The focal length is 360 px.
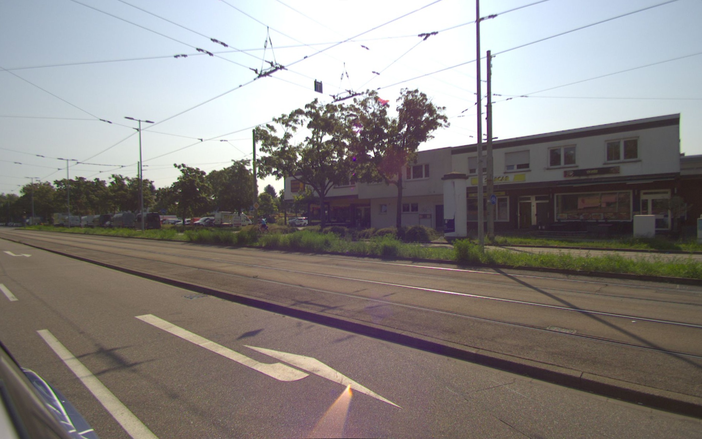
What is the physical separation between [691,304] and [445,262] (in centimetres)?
611

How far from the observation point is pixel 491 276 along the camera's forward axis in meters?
9.48

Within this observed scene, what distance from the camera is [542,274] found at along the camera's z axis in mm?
9304

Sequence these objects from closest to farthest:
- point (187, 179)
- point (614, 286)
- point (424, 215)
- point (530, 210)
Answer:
1. point (614, 286)
2. point (530, 210)
3. point (424, 215)
4. point (187, 179)

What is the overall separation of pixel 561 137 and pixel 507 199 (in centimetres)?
610

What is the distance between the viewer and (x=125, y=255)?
55.0 ft

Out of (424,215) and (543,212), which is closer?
(543,212)

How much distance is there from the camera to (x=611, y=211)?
2848 cm

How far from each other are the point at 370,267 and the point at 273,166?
21.7 m

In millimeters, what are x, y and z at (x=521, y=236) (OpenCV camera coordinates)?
(11879, 1227, 24671)

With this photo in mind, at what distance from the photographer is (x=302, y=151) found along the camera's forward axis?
31965mm

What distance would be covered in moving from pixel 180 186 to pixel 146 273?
39065mm

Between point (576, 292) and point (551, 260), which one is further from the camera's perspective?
point (551, 260)

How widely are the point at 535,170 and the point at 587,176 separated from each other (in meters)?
3.16

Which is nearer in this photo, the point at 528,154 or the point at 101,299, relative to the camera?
the point at 101,299

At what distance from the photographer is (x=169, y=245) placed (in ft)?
77.7

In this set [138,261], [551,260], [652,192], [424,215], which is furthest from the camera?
[424,215]

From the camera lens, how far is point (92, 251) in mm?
19290

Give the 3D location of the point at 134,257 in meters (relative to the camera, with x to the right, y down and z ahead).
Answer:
(-9.23, 1.66, 15.93)

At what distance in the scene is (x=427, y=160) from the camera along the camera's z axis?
31.3 metres

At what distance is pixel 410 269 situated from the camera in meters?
10.9

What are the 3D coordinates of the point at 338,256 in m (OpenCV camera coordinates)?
(-0.28, 1.48, 14.36)

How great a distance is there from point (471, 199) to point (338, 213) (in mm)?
15980
